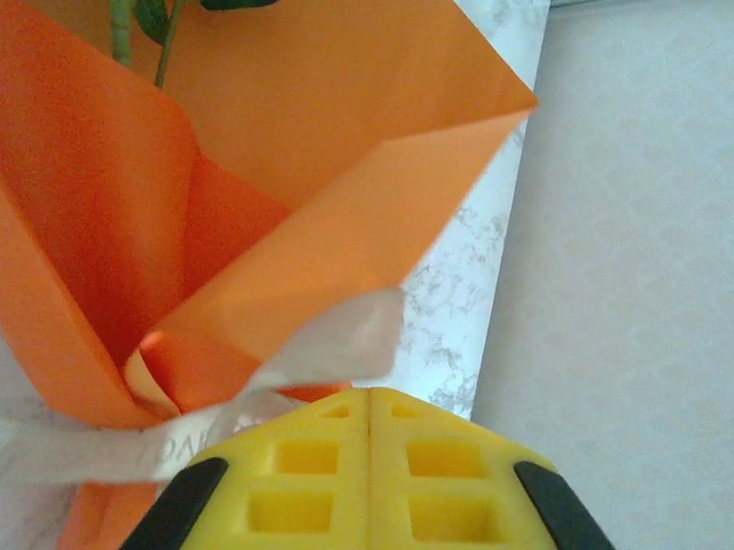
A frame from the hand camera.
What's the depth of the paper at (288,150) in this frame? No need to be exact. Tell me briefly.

It's roughly 24cm from the lens.

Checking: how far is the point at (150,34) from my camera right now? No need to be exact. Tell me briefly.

Roughly 19cm from the viewpoint.

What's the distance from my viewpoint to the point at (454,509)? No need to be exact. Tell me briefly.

Depth: 6cm.

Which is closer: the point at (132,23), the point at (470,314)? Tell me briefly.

It's the point at (132,23).

